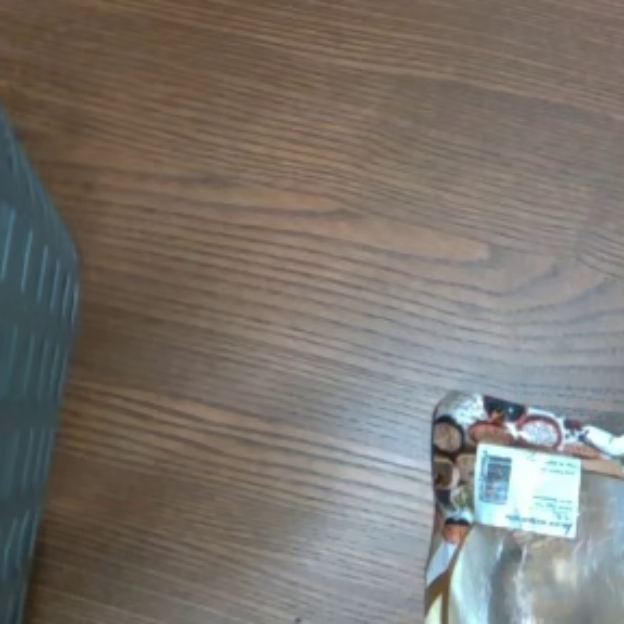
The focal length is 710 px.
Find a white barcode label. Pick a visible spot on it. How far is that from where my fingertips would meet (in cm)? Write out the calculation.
Where the fingertips would meet: pixel (288, 618), depth ~ 9.5 cm
White barcode label: pixel (525, 477), depth ~ 34.0 cm
Forward = object depth - fingertip depth = 34.0 - 9.5 = 24.5 cm
Right of the fingertips ~ 11.2 cm
Down from the fingertips ~ 1.9 cm
Straight-line distance = sqrt(forward**2 + right**2 + down**2) = sqrt(24.5**2 + 11.2**2 + 1.9**2) = 27.0 cm
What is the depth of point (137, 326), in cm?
37.8
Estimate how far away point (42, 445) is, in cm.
32.2
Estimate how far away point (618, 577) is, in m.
0.325
